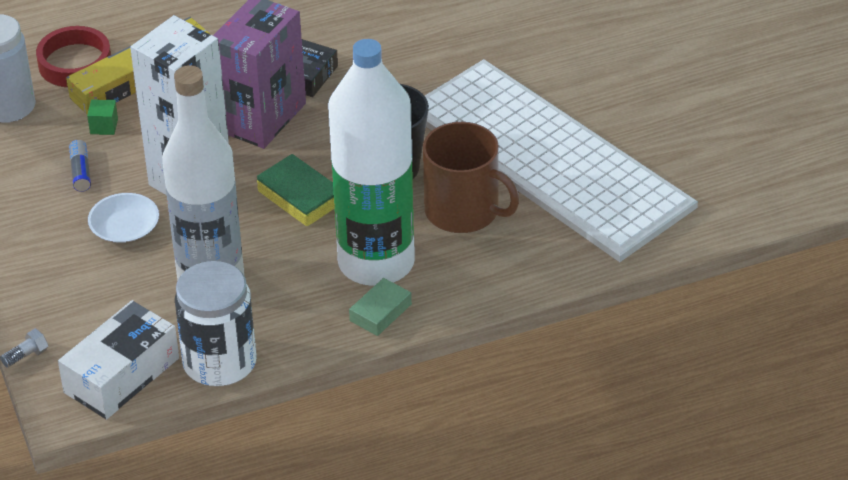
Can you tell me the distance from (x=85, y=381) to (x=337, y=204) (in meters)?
0.342

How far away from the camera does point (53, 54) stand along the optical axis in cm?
298.4

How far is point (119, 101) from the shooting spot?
291.7cm

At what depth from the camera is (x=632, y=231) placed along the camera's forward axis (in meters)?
2.712

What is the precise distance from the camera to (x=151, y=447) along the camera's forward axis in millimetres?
3613

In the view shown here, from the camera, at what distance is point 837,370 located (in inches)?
145.78

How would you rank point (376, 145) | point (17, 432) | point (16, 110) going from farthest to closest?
point (17, 432), point (16, 110), point (376, 145)

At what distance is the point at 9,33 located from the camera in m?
2.819

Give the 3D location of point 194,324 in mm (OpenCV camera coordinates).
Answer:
(-242, 89, 2506)

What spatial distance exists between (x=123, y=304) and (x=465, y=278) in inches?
15.21

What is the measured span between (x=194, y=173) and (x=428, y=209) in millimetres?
329

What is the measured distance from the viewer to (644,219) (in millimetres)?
2726

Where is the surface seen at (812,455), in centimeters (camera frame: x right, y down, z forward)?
(58.6, 32.5, 357.9)

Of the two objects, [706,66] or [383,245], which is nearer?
[383,245]

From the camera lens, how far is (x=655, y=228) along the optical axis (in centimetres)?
272.0

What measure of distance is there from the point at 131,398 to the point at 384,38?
0.663 metres

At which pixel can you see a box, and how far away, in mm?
[118, 359], 2534 mm

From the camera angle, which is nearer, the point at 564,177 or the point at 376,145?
the point at 376,145
